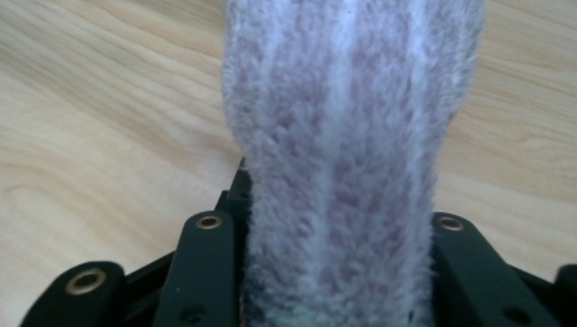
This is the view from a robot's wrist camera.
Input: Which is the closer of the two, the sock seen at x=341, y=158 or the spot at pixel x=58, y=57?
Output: sock seen at x=341, y=158
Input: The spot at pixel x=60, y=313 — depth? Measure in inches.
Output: 2
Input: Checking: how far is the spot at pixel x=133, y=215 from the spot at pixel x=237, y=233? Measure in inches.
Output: 3
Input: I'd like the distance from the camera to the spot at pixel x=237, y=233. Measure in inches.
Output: 3
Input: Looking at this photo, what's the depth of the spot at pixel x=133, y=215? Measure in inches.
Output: 5
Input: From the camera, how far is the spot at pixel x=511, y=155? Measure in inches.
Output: 6
